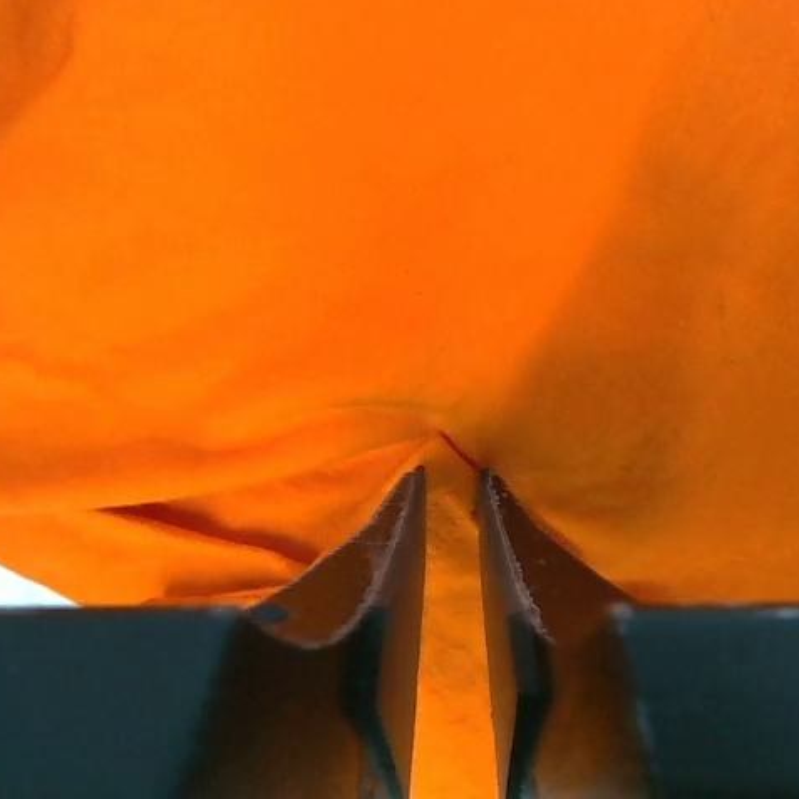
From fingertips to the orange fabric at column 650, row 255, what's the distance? 6.7 cm
